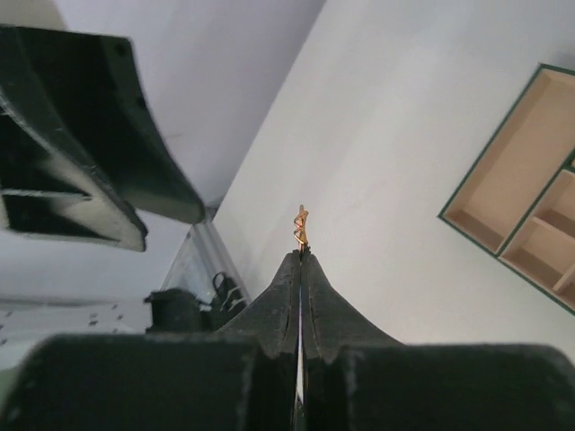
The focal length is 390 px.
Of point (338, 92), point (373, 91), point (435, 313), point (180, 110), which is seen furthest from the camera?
point (180, 110)

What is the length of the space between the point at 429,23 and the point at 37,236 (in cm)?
44.8

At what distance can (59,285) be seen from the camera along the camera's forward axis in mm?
781

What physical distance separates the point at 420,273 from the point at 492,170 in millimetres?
120

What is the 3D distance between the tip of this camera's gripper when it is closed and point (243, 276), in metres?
0.51

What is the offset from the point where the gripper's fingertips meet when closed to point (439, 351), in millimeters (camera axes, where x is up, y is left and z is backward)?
(5, -8, 117)

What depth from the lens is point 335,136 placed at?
535 mm

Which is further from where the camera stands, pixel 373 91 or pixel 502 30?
pixel 373 91

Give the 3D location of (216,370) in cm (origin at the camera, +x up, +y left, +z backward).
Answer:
(-1.3, 0.6, -3.2)

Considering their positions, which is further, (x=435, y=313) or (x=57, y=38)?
(x=435, y=313)

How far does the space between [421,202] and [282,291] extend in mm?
331

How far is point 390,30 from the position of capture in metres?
0.49

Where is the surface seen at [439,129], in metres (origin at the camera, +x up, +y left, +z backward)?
(0.091, -0.161, -0.401)

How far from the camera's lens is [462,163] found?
0.37 metres

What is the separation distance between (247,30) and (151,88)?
0.19 meters

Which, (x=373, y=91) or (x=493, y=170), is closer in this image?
(x=493, y=170)

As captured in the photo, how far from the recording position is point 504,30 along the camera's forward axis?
1.201 ft

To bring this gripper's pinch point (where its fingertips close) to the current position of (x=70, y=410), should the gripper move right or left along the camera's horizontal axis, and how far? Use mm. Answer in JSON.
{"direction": "left", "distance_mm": 22}

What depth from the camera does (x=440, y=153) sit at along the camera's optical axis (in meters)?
0.39

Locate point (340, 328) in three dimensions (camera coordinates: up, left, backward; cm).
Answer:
(-2.3, -1.1, -7.8)

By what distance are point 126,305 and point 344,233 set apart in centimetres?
29.4

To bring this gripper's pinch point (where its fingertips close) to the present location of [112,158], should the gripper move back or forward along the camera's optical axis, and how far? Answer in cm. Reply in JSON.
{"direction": "forward", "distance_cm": 8.2}

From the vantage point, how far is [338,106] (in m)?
0.55

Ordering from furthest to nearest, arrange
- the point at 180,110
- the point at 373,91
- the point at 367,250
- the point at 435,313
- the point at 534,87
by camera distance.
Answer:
the point at 180,110 → the point at 373,91 → the point at 367,250 → the point at 435,313 → the point at 534,87

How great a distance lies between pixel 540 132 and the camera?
0.32m

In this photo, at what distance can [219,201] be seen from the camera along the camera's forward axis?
0.83 metres

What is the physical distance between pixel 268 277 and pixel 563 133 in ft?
1.36
